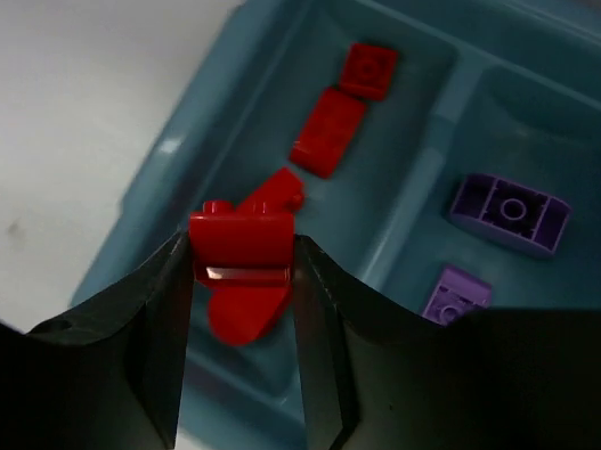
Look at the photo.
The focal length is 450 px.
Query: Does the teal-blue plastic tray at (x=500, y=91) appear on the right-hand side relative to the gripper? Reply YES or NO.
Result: YES
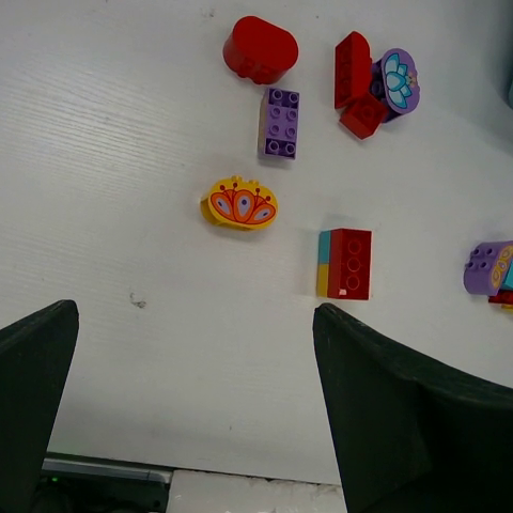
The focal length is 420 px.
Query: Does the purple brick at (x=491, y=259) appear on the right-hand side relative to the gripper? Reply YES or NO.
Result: YES
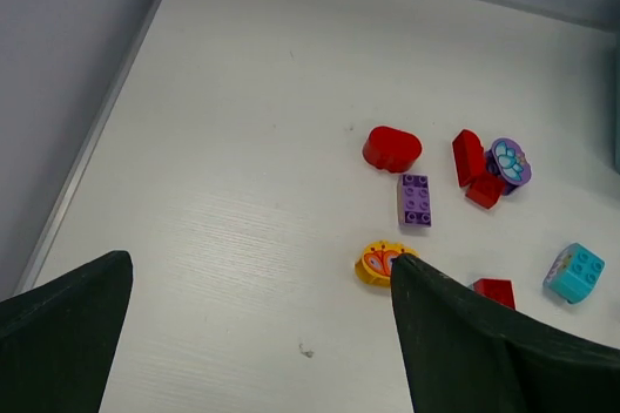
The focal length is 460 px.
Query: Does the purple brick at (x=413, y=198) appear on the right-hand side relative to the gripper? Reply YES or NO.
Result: YES
